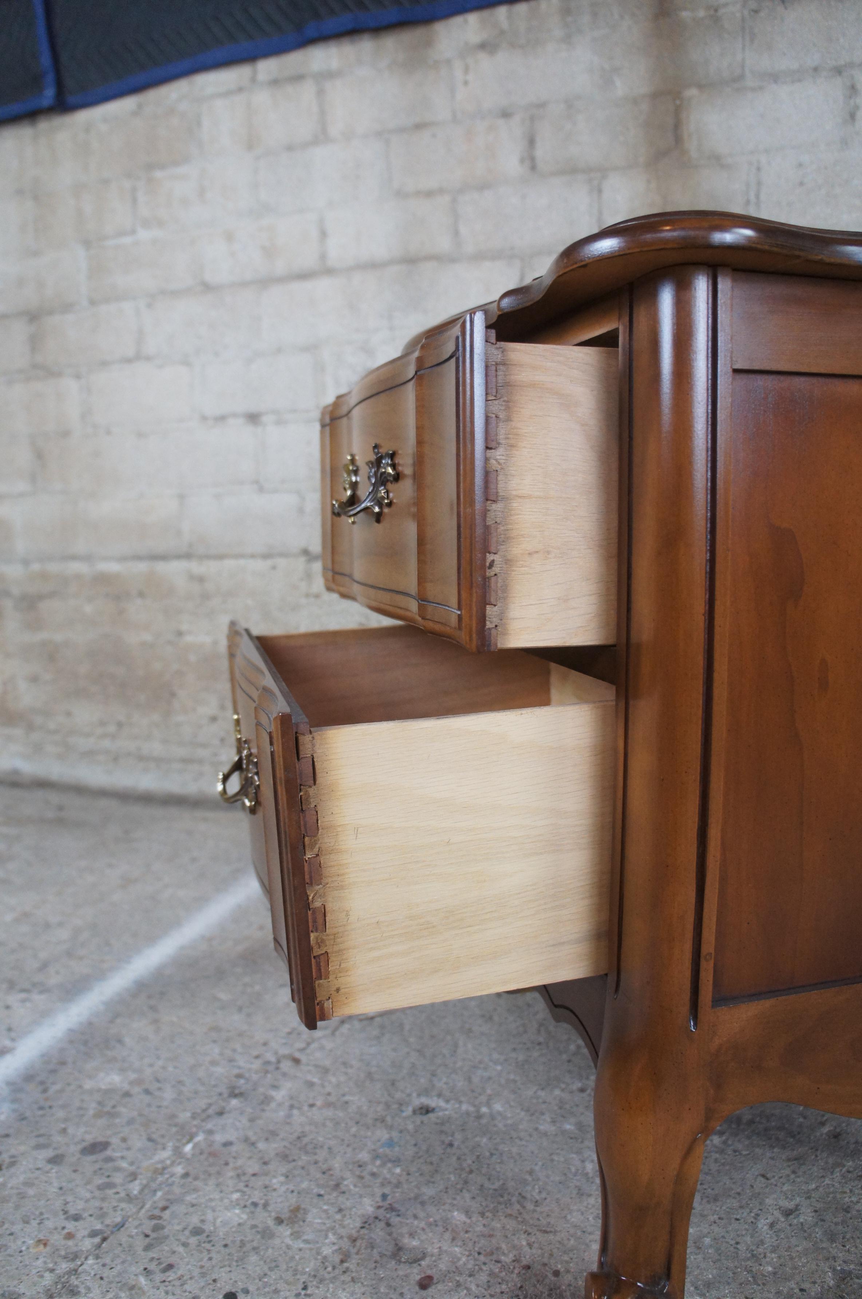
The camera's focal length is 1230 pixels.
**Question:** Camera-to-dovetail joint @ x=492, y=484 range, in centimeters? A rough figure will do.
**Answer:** 62 centimeters.

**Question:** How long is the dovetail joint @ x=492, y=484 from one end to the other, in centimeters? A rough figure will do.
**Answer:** 16 centimeters.

